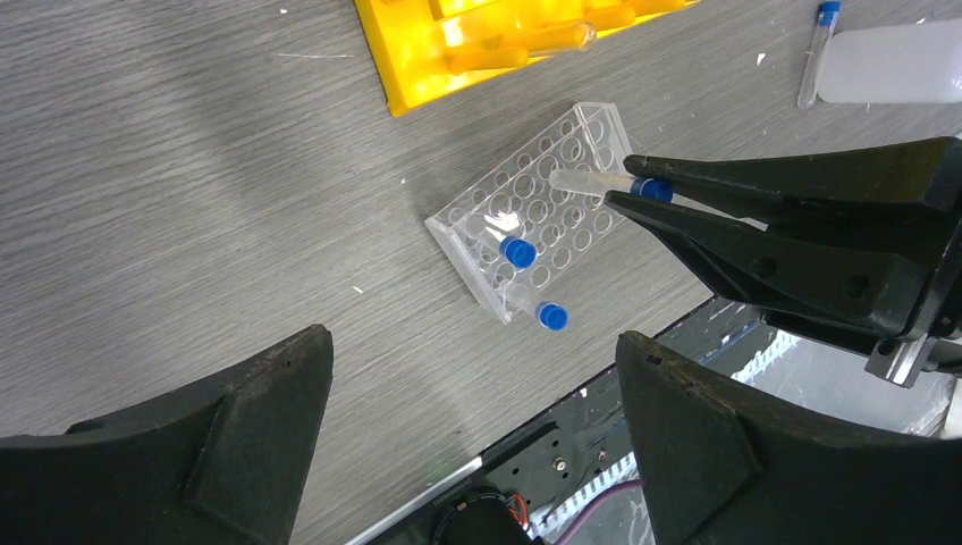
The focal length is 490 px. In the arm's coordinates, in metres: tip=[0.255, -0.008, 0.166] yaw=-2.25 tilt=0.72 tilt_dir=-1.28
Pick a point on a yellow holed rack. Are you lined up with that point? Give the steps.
Yellow holed rack: at (446, 44)
Where the gripper would land if lowered vertically: (354, 235)
Gap right in the image: about 0.051 m
Gap up in the image: about 0.102 m
Image right, in the arm's axes = (cos(yaw), sin(yaw)) = (cos(-2.25), sin(-2.25)) = (-0.628, -0.778)
Image up, in the arm's axes = (-sin(yaw), cos(yaw)) = (0.778, -0.628)
Move = gap right * image right + gap up * image up = 0.051 * (-0.628, -0.778) + 0.102 * (0.778, -0.628) = (0.047, -0.104) m
New position = tip + move = (0.255, -0.008) + (0.047, -0.104) = (0.302, -0.112) m
Length of the move = sqrt(0.047^2 + (-0.104)^2) = 0.114 m
Lined up (within 0.02 m)? 0.114 >= 0.02, so no
